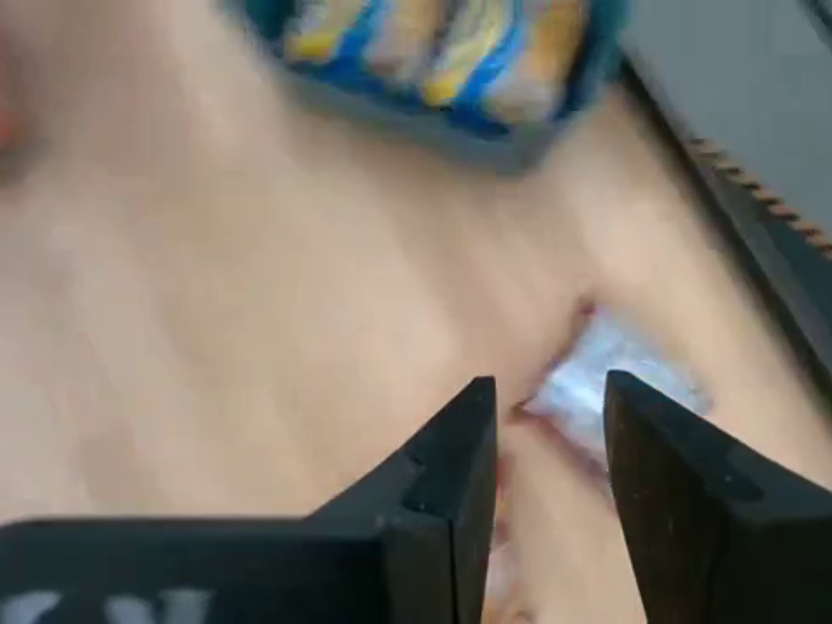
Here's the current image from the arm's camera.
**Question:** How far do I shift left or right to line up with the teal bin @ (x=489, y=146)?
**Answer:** 1.5 centimetres to the left.

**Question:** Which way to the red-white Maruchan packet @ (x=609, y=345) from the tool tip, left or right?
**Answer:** Right.

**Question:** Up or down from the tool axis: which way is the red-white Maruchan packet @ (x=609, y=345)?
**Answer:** Down.

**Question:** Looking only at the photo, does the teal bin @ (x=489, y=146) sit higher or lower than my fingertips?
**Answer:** Higher.

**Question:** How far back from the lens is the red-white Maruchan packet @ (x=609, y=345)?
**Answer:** About 41.3 centimetres.

